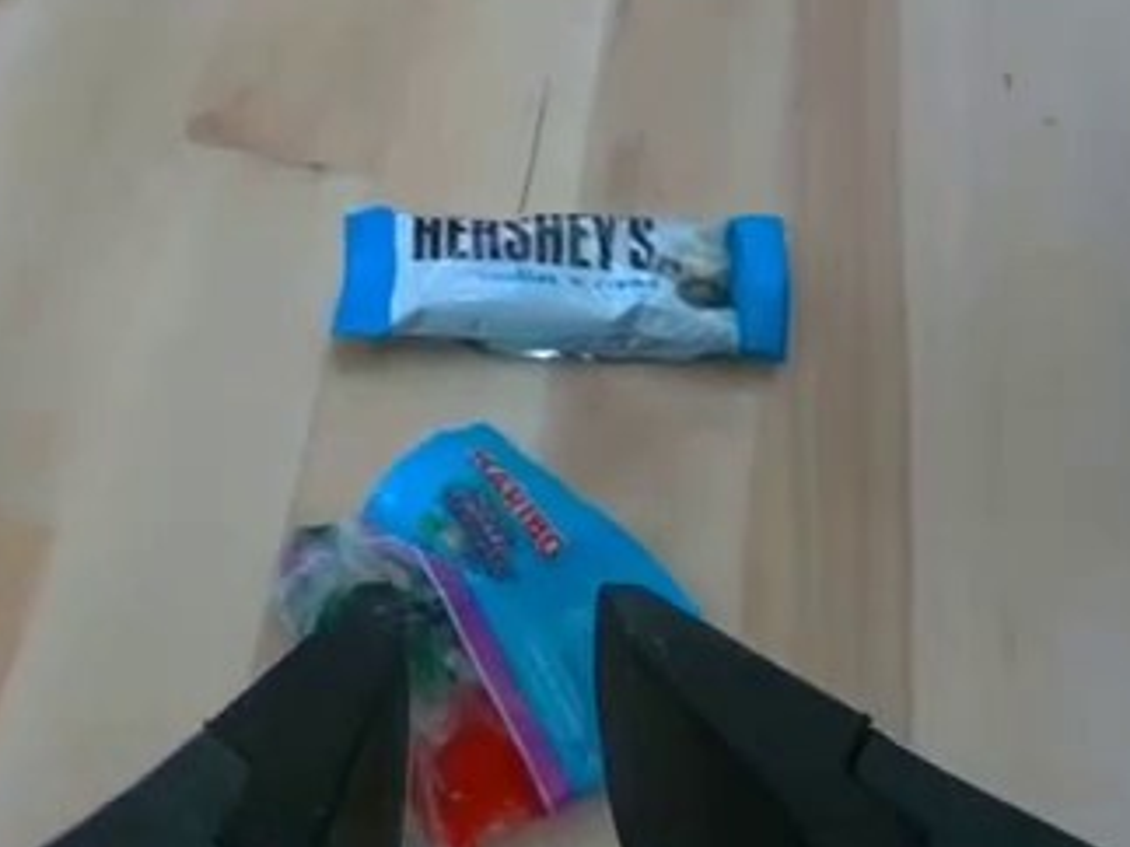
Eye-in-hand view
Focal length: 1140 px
I'm about to grab the blue packet at pixel (x=582, y=285). How wide is it? No need to be exact.
30 millimeters

distance from camera to the blue packet at pixel (x=582, y=285)? No need to be exact.
232 millimeters

Can u tell how long the blue packet at pixel (x=582, y=285) is
No need to be exact.
94 millimeters

